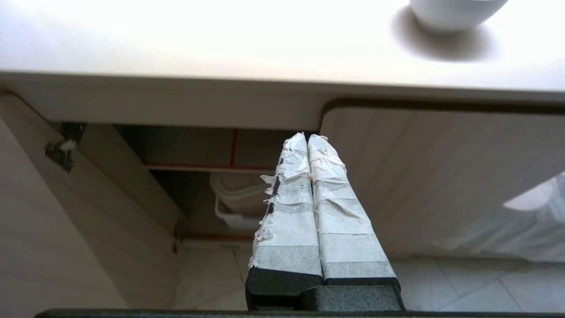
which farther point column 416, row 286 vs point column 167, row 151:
point column 416, row 286
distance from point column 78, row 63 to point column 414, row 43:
38.5 cm
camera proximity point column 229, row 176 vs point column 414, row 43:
point column 414, row 43
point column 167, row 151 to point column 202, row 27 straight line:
46.6 cm
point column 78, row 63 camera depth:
31.1 cm
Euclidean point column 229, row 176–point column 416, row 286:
80.5 cm
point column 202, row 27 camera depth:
34.9 cm
